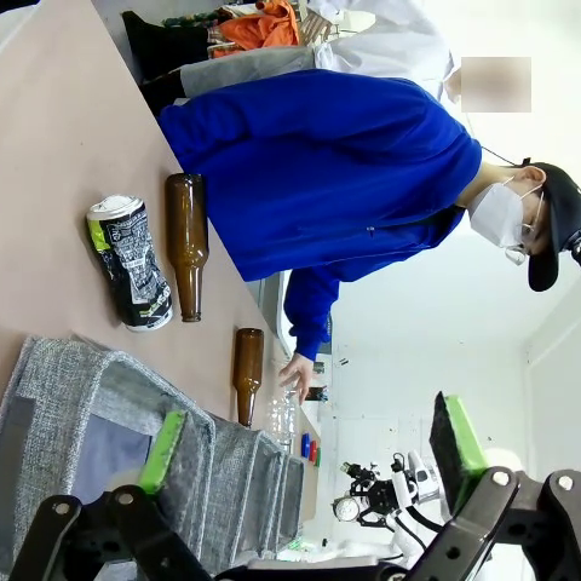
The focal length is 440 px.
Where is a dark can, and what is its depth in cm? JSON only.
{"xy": [118, 220], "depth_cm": 38.2}
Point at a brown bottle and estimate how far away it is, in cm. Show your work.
Pixel: (184, 188)
Edges: (185, 174), (191, 321)
Apparent span = √((191 - 185)² + (321 - 174)²) = 147 px
Actual span ≈ 19.1 cm
Depth = focal length × actual span / apparent span = 440 × 19.1 / 147 = 57.2 cm
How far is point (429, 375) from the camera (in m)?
3.40
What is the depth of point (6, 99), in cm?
29.1
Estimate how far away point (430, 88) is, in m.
1.13
